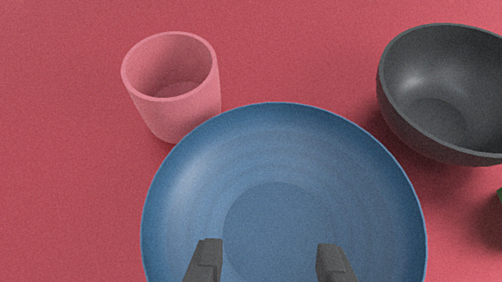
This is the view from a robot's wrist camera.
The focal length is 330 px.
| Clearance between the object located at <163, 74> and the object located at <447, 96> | 11.7 cm |
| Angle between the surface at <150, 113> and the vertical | 1° |
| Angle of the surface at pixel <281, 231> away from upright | 90° |
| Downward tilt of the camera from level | 59° |
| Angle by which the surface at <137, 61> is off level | 90° |
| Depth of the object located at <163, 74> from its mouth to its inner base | 5.3 cm |
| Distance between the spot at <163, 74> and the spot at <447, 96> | 24.7 cm |
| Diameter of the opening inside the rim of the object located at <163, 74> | 6.2 cm |
